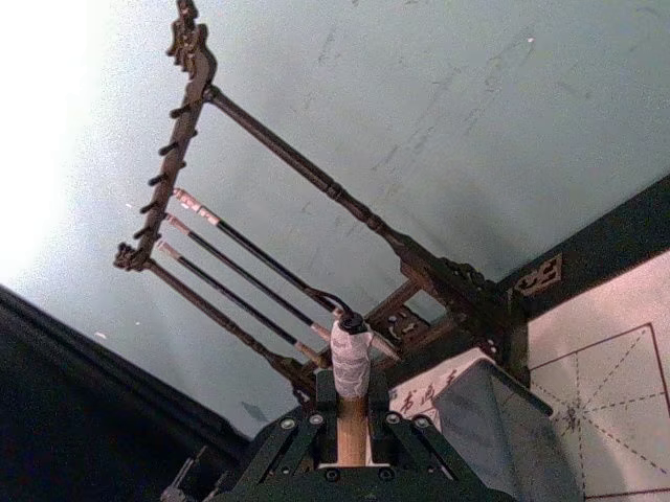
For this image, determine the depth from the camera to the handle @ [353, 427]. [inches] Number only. 6.4
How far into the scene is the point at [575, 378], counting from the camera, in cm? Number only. 27.1
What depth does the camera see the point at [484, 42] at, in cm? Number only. 32.0
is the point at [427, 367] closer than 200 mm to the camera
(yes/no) no
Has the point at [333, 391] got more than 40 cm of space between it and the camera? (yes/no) no
